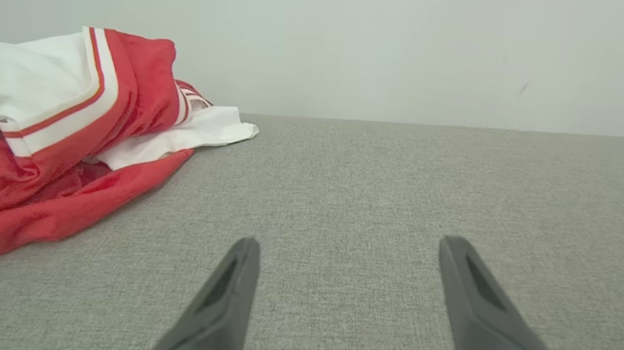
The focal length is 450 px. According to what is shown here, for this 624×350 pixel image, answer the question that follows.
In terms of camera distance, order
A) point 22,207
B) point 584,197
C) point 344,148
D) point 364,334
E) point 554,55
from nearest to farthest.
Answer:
1. point 364,334
2. point 22,207
3. point 584,197
4. point 344,148
5. point 554,55

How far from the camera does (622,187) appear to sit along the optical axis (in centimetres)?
33.3

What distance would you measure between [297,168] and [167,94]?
114mm

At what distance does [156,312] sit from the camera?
0.723ft

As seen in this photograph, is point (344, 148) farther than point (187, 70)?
No

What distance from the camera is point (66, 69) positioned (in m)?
0.326

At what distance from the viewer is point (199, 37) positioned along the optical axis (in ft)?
2.044

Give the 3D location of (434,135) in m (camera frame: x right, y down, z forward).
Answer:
(0.117, -0.037, 0.426)

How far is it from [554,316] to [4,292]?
0.945ft

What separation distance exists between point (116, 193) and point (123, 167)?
4.5 centimetres

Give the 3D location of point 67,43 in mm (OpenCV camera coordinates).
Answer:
(-182, -97, 360)

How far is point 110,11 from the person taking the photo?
61.7 centimetres

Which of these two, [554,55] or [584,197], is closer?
[584,197]

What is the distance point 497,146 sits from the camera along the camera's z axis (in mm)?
406

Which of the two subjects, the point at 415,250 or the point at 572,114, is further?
the point at 572,114

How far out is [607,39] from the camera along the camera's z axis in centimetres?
57.9

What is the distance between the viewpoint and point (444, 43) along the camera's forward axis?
0.601 meters

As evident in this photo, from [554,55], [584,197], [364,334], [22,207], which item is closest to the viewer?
[364,334]

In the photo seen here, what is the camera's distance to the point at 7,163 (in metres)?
0.260

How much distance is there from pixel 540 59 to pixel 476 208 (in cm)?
39.7

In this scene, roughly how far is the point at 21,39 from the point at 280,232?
56.1 centimetres

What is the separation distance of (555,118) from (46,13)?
70.1cm

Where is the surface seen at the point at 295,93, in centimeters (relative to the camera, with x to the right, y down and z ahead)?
(-2.0, -11.1, 64.4)
